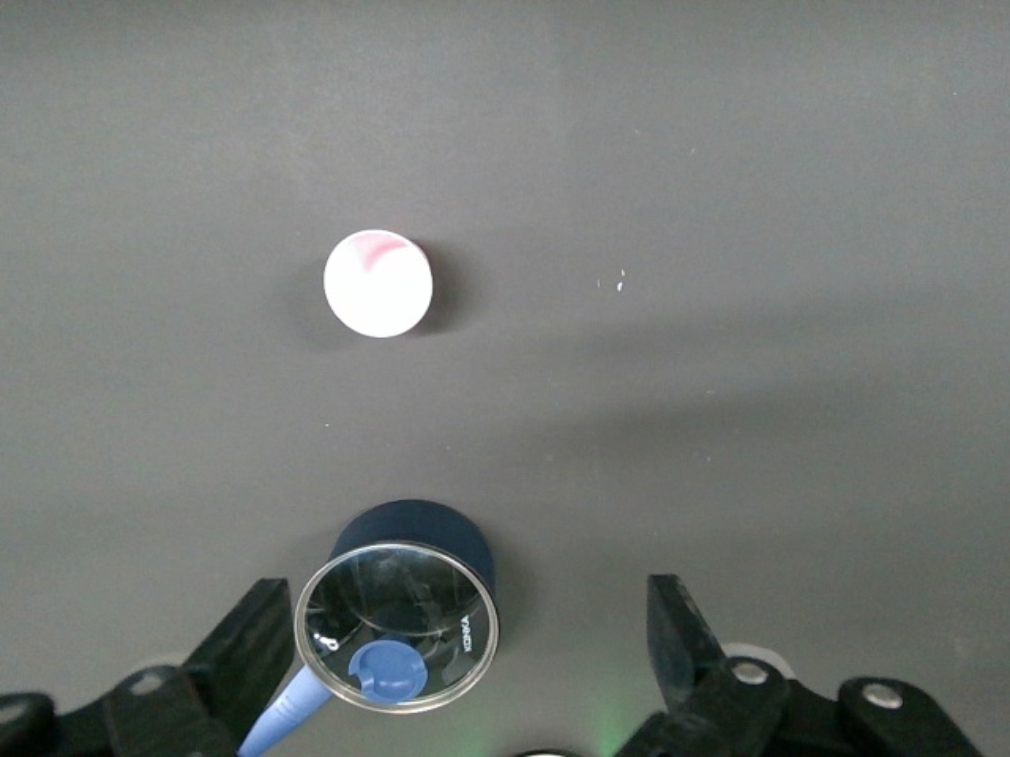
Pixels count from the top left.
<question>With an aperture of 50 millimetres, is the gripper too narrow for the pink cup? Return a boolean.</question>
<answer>true</answer>
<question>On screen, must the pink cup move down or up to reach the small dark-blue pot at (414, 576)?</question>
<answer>down</answer>
